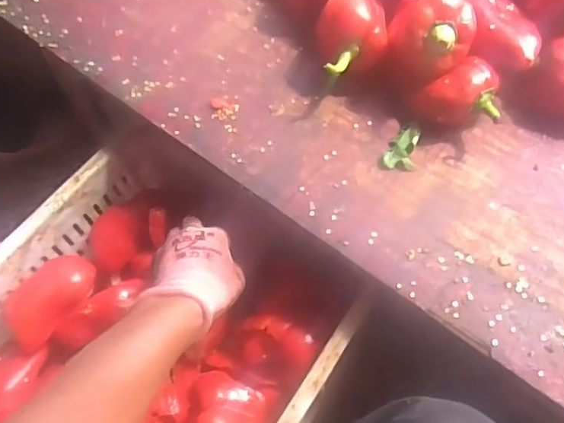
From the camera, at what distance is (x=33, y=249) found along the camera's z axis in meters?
0.584

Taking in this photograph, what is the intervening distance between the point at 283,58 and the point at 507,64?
9.14 inches

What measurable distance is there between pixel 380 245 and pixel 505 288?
110 millimetres

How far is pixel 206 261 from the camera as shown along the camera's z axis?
48.8 centimetres

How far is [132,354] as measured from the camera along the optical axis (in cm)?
36.8

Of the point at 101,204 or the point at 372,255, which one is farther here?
the point at 101,204

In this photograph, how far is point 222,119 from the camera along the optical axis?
21.41 inches

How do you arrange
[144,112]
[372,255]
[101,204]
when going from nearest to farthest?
1. [372,255]
2. [144,112]
3. [101,204]

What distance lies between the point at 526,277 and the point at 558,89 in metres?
0.180

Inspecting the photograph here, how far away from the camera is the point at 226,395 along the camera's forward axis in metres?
0.516

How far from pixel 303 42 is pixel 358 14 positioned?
97 mm

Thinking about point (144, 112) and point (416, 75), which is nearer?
point (416, 75)

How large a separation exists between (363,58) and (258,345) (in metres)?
0.308

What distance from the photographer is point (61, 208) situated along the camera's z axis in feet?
1.940

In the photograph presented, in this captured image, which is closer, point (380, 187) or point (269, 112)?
point (380, 187)

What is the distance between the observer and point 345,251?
0.455m

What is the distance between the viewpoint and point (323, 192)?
0.487 meters

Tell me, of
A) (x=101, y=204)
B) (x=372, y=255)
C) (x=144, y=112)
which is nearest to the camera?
(x=372, y=255)

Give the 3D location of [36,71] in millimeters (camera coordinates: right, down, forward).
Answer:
(-424, -244, 930)

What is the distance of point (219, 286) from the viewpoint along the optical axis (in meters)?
0.481

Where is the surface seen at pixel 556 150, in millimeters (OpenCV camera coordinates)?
(267, -60, 494)

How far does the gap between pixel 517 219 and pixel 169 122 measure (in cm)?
35.2

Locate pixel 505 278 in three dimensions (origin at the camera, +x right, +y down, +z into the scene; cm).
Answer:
(18.9, 5.7, 43.1)
